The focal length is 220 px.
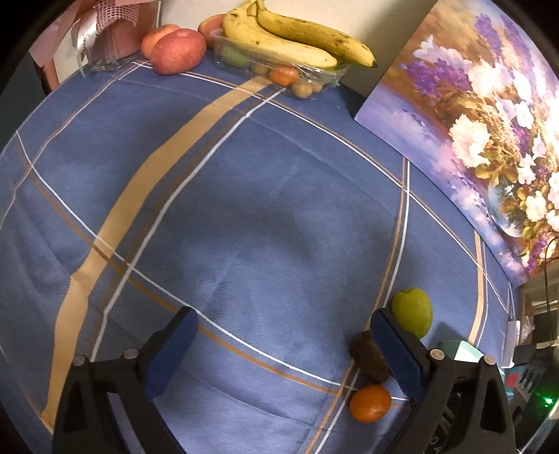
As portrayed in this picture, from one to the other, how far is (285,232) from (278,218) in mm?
12

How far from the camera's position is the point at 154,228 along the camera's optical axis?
137mm

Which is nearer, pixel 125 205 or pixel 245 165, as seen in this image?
pixel 125 205

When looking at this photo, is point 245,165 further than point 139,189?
Yes

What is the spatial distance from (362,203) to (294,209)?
7.2cm

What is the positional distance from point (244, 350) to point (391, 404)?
0.16m

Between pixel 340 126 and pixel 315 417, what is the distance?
30.0cm

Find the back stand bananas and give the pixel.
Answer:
(297, 35)

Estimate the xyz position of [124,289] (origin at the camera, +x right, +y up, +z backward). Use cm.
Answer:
(-11.1, -3.1, -11.9)

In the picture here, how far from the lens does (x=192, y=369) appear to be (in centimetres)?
11.8

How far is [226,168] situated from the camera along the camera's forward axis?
6.49 inches

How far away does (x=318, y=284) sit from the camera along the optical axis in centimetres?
16.0

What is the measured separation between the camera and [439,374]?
5.1cm

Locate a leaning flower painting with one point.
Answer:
(472, 122)

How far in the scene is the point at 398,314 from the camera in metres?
0.15

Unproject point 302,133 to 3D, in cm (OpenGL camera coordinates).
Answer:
(2.1, 11.6, -20.0)

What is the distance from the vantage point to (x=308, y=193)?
179mm

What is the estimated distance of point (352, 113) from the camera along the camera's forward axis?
0.24 m

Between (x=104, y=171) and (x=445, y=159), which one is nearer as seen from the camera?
(x=104, y=171)
